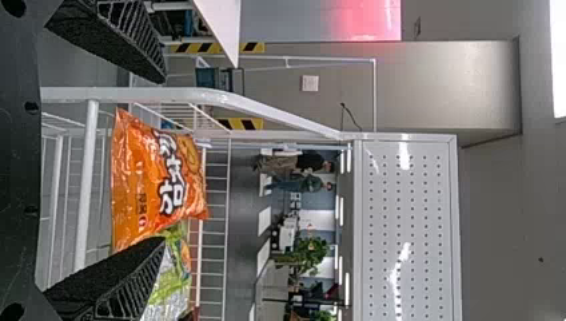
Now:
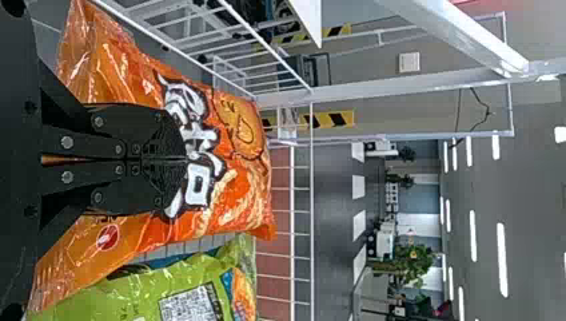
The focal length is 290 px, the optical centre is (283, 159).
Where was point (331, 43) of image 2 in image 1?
[246, 61]
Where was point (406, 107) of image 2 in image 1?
hidden
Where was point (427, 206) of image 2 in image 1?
[325, 203]
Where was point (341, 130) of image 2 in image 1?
[251, 134]
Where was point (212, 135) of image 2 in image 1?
[179, 162]
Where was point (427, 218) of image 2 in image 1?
[325, 214]
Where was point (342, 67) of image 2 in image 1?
[255, 82]
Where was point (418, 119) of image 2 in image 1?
hidden
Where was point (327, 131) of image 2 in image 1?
[239, 136]
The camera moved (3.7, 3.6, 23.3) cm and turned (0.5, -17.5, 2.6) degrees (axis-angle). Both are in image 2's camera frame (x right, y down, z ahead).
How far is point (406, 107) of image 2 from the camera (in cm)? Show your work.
In image 1: hidden, so can't triangulate
Depth by eye ≈ 186.0 cm
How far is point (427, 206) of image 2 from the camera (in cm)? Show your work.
In image 1: (325, 203)
Lens distortion: small
Without the rotation = (325, 203) rotated by (-0.5, 17.5, -2.6) degrees = (425, 206)
Parallax in x = 425 - 427 = -2 px, too small to triangulate
Depth by eye ≈ 626.8 cm
